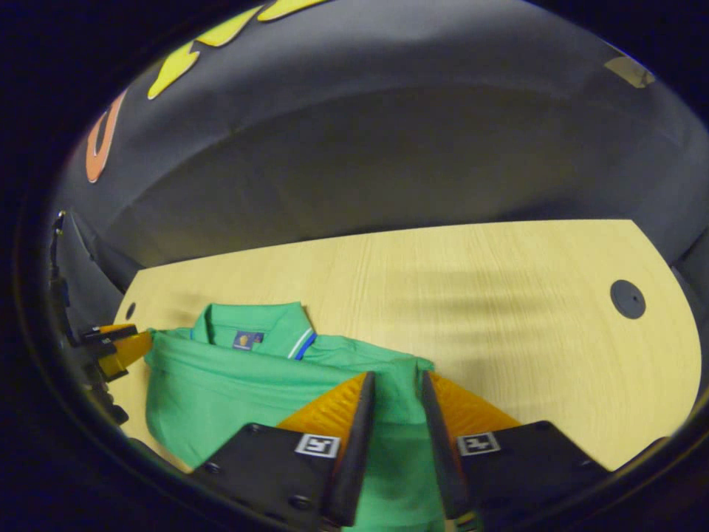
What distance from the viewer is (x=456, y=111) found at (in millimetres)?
159

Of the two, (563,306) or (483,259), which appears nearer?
(563,306)

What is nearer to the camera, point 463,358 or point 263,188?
point 463,358

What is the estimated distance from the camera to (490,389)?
130 mm

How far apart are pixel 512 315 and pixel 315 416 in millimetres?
178

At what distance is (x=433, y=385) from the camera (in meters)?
0.113

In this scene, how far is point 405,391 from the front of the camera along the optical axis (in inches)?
5.87

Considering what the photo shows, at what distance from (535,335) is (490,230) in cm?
15.8

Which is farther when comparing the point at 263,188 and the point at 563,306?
the point at 263,188

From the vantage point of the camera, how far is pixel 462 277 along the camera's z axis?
0.214 m

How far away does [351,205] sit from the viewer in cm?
27.3

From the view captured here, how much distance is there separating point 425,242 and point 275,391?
23.6 cm

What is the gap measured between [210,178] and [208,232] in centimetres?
11.3

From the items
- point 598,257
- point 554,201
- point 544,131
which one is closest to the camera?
point 544,131

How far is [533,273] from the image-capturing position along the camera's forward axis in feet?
0.621

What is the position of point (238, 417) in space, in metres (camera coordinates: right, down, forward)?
(-0.113, 0.147, 0.150)

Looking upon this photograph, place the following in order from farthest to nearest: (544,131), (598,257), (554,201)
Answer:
(554,201)
(598,257)
(544,131)

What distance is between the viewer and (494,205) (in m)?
0.242

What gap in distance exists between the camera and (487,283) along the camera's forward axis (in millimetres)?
201

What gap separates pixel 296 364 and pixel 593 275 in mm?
315

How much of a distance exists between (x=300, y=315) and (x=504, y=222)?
0.269 m

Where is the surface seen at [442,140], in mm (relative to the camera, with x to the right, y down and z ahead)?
(78, -140, 188)

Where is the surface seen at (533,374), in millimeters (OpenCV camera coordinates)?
(132, 95, 124)
